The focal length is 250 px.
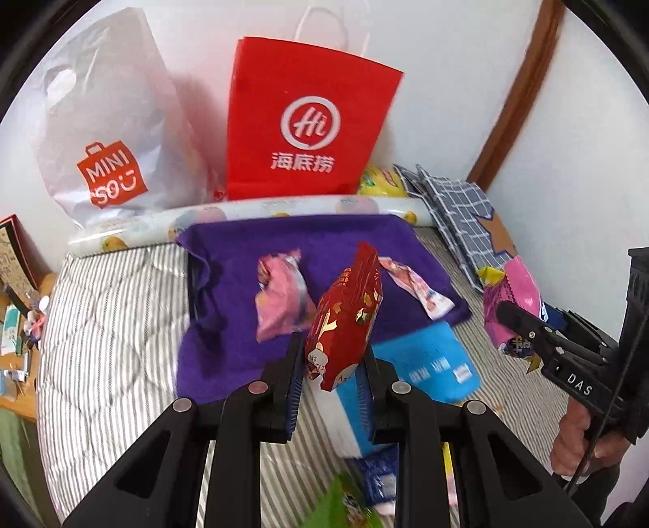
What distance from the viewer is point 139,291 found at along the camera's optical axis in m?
0.24

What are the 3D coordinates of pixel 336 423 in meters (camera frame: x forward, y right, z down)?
(0.183, 0.005, 0.121)

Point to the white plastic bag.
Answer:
(110, 133)

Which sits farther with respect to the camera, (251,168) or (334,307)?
(251,168)

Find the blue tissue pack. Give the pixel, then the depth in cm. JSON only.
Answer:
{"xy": [425, 361], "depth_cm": 21.2}

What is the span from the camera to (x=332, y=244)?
1.221 feet

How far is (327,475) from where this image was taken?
0.571 feet

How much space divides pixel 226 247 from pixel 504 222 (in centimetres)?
73.3

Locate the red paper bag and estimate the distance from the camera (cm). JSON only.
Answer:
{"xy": [308, 121], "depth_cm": 30.4}

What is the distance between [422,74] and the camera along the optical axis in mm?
370

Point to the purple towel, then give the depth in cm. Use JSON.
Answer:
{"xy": [308, 243], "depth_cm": 36.1}

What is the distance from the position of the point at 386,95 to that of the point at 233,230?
0.30 metres

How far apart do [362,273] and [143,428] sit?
0.785 feet

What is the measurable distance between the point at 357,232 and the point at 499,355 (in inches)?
12.23

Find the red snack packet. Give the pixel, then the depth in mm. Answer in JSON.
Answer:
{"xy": [345, 321], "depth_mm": 91}

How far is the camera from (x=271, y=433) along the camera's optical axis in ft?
0.20

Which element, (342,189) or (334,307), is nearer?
(334,307)

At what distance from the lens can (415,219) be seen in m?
0.46

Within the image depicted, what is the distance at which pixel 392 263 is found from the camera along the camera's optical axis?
35.4cm

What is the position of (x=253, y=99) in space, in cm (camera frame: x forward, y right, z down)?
(25.2, -9.9, -22.8)

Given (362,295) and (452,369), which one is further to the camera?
(452,369)

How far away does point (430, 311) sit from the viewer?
308 mm
